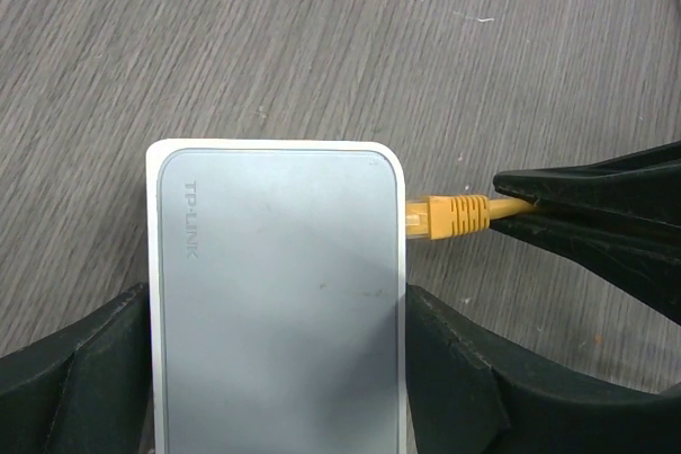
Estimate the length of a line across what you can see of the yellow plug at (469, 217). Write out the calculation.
Physical span ~ 1.1 cm
Edge pixels: (469, 195), (470, 232)
Span in the image = sqrt((470 - 469)**2 + (232 - 195)**2) = 37 px
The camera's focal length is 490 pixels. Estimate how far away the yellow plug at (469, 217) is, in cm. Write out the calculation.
Depth = focal length * physical span / span in the image = 490 * 1.1 / 37 = 14.6 cm
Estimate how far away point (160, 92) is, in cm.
16.4
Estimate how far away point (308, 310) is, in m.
0.127
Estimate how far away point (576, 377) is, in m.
0.077
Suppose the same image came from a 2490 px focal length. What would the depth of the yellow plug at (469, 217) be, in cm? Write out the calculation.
Depth = focal length * physical span / span in the image = 2490 * 1.1 / 37 = 74.0 cm
